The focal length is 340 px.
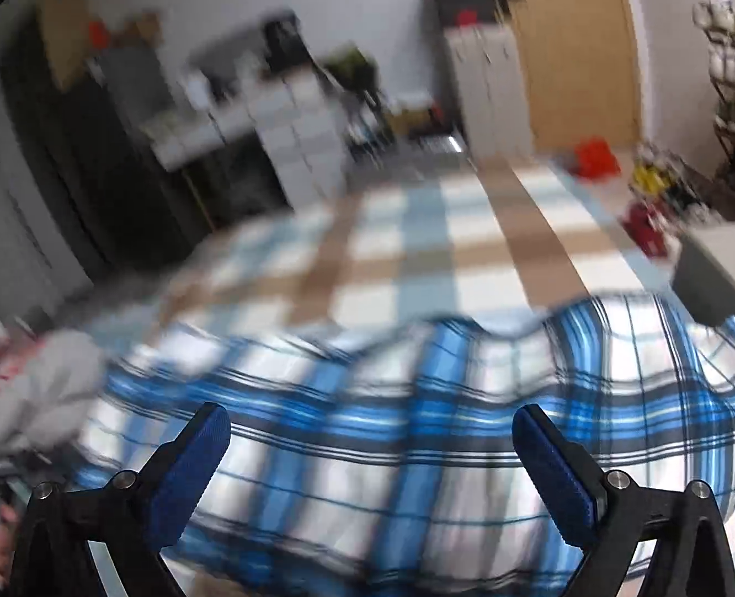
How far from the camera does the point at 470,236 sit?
13.69 inches

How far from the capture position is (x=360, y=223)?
44.8 cm

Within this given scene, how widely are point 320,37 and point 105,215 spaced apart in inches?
59.61

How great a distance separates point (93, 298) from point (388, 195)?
2.198 m

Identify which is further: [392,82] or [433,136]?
[392,82]

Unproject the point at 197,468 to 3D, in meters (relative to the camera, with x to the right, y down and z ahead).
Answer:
(-0.046, 0.046, 0.076)

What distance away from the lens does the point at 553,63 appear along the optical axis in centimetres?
126.5

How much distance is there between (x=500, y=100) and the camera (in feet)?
3.582

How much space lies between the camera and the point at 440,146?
42.26 inches

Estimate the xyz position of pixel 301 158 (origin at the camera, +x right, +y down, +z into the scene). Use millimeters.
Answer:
(-281, -598, 1361)

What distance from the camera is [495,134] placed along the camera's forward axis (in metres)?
1.185

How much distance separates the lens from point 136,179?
1.359m

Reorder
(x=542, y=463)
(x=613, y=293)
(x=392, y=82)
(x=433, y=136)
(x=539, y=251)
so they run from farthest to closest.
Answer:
(x=392, y=82), (x=433, y=136), (x=539, y=251), (x=613, y=293), (x=542, y=463)

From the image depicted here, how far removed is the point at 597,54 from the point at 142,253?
9.109 ft

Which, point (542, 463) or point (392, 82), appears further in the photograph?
point (392, 82)

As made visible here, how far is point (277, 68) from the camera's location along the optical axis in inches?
45.67

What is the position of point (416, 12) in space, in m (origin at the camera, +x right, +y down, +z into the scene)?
(0.233, -1.382, 1.213)

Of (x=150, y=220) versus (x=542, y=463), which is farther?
(x=150, y=220)

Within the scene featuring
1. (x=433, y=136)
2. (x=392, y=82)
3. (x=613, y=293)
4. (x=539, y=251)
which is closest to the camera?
(x=613, y=293)

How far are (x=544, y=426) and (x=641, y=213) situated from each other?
107.8cm

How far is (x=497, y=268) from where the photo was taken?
29.3cm

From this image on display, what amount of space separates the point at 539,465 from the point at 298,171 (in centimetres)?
148.8

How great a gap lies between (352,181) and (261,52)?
32.91 inches
